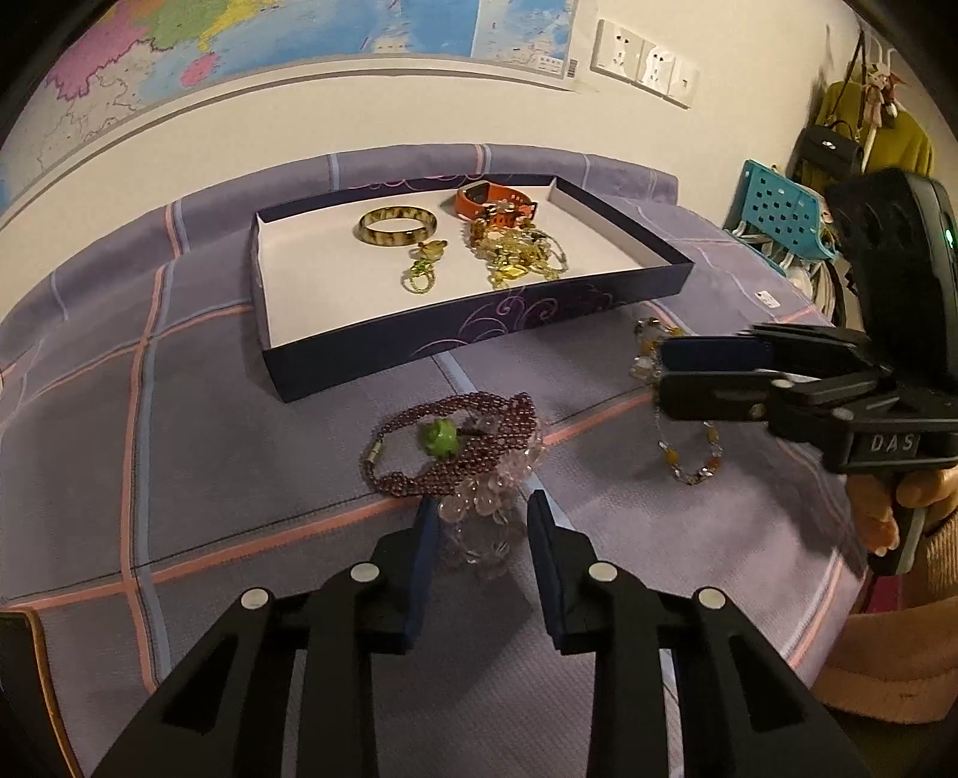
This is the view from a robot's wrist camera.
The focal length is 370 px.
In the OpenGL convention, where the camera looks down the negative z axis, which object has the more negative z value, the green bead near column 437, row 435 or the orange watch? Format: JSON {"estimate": "the orange watch"}
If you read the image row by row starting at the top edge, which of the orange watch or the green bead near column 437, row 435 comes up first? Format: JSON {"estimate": "the orange watch"}
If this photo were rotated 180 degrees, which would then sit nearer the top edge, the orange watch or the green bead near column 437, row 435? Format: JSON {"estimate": "the green bead"}
